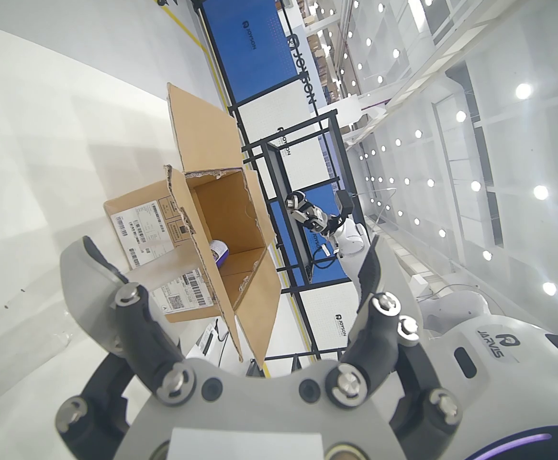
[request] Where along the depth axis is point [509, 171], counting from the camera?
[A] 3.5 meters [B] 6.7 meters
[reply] A
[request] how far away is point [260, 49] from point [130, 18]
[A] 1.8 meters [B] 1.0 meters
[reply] A
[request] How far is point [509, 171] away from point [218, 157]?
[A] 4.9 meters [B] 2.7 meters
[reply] A
